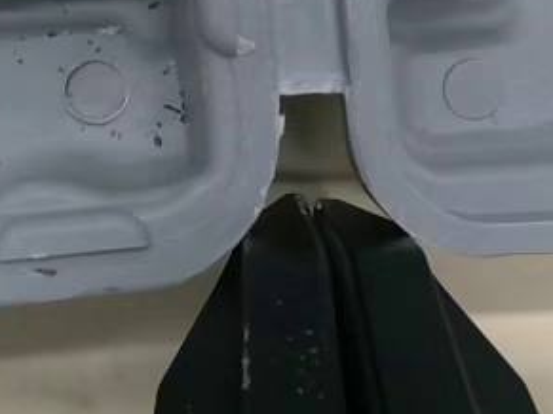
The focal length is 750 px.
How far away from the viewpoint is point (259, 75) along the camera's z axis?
0.082 m

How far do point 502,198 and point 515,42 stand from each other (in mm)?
24

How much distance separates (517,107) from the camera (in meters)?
0.099

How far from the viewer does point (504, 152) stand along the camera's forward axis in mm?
96

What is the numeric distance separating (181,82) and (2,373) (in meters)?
0.047

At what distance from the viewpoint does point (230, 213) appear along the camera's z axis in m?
0.079

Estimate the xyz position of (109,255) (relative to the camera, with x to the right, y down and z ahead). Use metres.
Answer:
(-0.017, 0.005, 0.075)

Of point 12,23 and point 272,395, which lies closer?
point 272,395

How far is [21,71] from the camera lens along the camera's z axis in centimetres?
9.0

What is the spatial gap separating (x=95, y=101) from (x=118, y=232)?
0.023 metres

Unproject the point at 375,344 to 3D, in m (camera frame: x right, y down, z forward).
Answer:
(0.009, 0.012, 0.068)

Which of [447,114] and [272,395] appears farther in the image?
[447,114]

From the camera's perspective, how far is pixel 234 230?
3.10 inches

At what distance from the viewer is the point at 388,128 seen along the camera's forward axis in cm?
8.5

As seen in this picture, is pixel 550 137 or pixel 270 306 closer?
pixel 270 306

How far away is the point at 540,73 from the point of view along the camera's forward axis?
0.100 m

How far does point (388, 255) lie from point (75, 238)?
0.107ft

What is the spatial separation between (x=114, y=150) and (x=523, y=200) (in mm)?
50

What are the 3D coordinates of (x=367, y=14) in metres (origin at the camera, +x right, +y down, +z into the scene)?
(0.010, -0.022, 0.084)

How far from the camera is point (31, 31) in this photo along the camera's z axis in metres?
0.090
